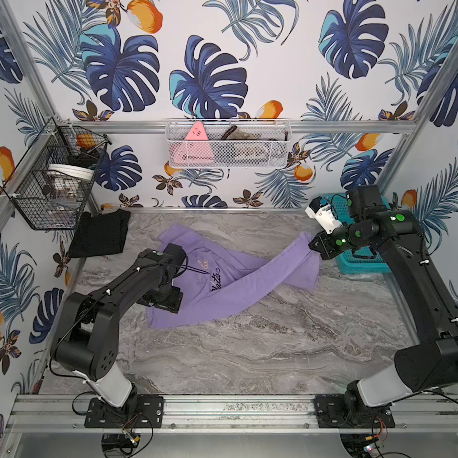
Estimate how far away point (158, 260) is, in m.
0.65
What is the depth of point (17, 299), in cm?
79.7
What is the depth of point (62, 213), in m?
0.84
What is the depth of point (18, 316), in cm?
79.3
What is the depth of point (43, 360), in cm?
89.6
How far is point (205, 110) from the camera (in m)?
0.93
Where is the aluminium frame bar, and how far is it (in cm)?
(234, 126), 91.6 cm
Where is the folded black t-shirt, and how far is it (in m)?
(101, 234), 1.096 m
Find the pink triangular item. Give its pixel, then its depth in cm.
(196, 149), 88.3 cm
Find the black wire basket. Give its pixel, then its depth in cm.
(49, 189), 94.5 cm
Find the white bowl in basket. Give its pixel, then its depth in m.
(76, 173), 0.813 m
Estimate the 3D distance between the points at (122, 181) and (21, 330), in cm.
63.9
